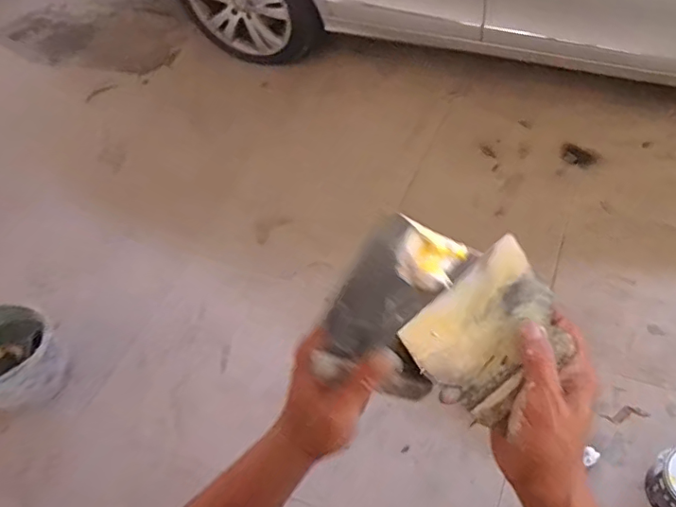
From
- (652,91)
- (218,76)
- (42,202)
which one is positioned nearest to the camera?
(652,91)

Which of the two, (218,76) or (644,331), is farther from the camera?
(218,76)

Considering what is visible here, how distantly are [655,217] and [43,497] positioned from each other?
1975mm

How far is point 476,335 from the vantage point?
0.362 metres

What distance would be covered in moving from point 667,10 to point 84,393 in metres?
2.153

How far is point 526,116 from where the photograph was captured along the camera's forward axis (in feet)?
6.520

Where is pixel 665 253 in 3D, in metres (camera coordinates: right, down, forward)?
(1.088, 0.001, 1.620)

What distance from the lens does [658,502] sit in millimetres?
1190

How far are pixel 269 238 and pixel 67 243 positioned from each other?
0.712 meters

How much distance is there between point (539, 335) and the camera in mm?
347

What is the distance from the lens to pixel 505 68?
2181mm

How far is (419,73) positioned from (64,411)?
68.33 inches

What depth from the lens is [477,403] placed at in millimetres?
359

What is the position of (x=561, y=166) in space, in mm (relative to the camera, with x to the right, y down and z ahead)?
(821, -317, 1847)

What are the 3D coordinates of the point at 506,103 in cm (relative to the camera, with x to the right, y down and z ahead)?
(68.8, -60.9, 207.7)

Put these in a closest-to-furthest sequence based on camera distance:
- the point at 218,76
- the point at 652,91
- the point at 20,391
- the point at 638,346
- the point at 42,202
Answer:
the point at 638,346 < the point at 20,391 < the point at 652,91 < the point at 42,202 < the point at 218,76

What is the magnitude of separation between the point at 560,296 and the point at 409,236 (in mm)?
1427

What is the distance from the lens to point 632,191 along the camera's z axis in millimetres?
1750

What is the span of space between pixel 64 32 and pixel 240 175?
3.630ft

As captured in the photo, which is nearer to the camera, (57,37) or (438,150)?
(438,150)

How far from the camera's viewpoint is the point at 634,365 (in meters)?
1.401

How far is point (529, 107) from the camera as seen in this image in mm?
2020

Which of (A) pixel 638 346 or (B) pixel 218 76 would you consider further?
(B) pixel 218 76
